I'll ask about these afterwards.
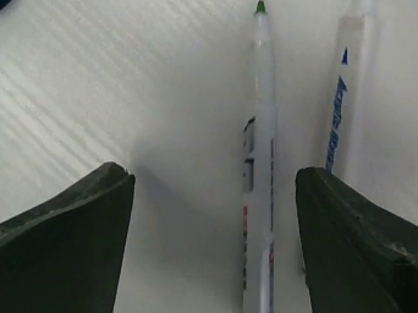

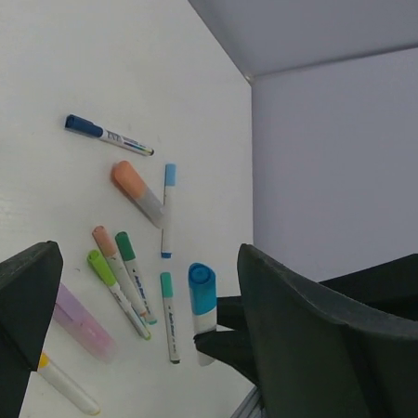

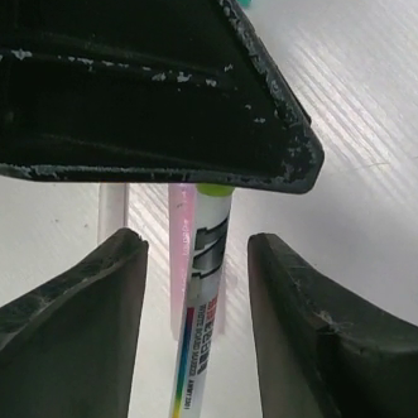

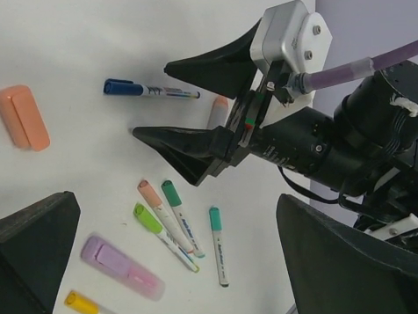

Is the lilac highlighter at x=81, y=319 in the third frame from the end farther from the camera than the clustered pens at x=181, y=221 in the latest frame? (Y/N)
N

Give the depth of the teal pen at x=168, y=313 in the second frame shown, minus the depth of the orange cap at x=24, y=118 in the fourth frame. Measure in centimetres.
23.1 centimeters

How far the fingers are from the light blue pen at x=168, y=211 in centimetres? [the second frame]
31.8 centimeters

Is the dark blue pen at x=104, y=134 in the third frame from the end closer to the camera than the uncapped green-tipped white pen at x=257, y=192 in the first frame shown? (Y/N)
N

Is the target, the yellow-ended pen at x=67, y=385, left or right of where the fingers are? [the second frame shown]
left

